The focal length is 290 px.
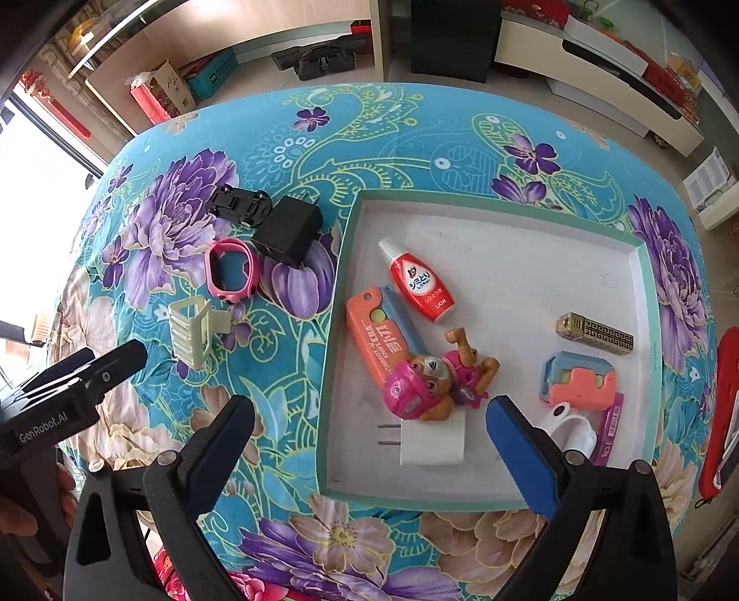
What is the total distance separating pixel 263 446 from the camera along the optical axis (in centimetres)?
20.1

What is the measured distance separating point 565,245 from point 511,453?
21.3 centimetres

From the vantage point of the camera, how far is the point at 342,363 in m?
0.206

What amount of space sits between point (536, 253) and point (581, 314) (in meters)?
0.068

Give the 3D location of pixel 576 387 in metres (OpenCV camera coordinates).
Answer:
(0.154, 0.052, 0.165)

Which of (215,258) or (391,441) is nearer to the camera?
(391,441)

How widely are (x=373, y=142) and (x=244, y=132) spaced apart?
172 mm

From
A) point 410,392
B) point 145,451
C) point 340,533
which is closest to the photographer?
point 410,392

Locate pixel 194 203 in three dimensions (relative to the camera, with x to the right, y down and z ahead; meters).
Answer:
(-0.201, -0.132, 0.262)

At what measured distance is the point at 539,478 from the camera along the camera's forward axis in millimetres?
67

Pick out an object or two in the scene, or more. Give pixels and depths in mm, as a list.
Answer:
- white tray [530, 230]: 215 mm
- white plug [432, 438]: 166 mm
- black charger [289, 230]: 213 mm
- black toy car [238, 200]: 228 mm
- pink toy dog [434, 381]: 151 mm
- orange case [379, 334]: 189 mm

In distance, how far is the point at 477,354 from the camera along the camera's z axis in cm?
18.9

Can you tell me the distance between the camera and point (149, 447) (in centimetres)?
20.6

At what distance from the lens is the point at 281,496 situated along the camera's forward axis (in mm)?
189

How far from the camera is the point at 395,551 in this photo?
0.558 ft

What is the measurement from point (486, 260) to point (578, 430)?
15.3 cm

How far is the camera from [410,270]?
0.650ft

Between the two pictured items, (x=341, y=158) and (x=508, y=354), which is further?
(x=341, y=158)
